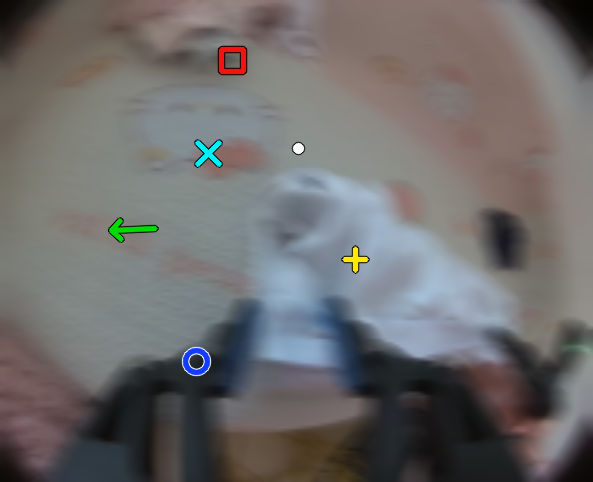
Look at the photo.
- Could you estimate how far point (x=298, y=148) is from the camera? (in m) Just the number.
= 0.198
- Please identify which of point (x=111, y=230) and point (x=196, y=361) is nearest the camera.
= point (x=196, y=361)
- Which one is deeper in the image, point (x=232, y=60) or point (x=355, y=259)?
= point (x=232, y=60)
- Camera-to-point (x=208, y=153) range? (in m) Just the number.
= 0.158
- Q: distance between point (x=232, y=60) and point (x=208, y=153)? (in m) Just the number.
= 0.150
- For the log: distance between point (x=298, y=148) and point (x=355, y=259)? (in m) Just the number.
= 0.127
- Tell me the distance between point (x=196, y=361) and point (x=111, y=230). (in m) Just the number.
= 0.112
